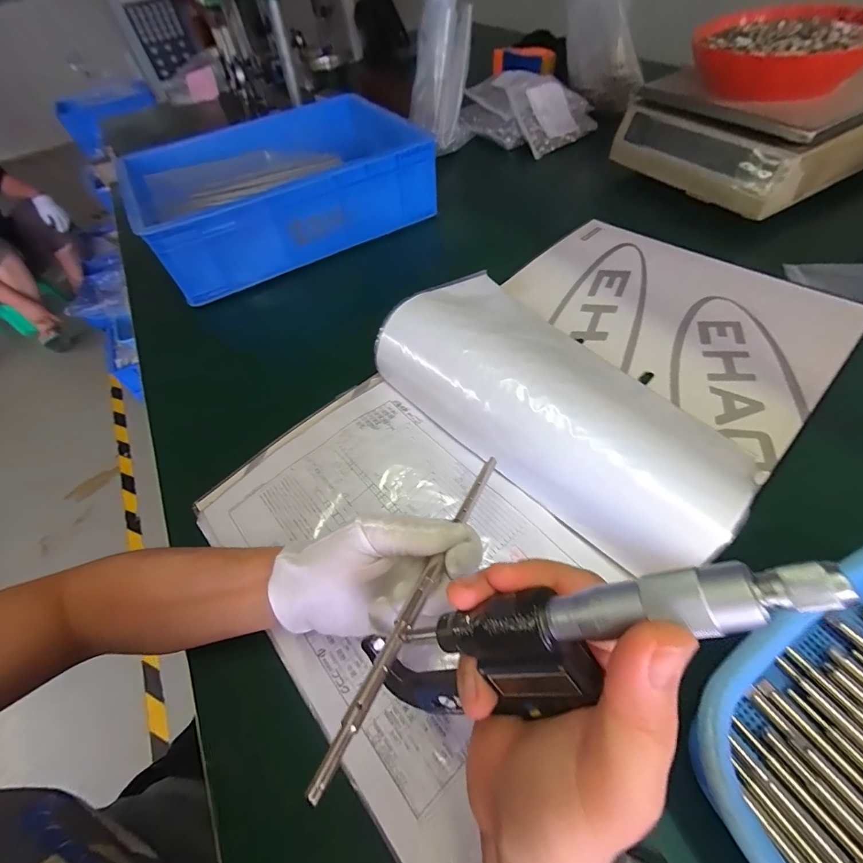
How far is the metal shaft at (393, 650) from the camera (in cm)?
21.6
